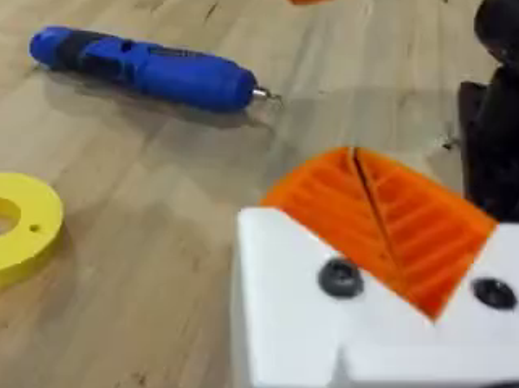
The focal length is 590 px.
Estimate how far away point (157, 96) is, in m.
0.510
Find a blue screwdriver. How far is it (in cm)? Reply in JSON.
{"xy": [141, 70], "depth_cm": 49.9}
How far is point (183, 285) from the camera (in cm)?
35.4
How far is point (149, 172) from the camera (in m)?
0.438
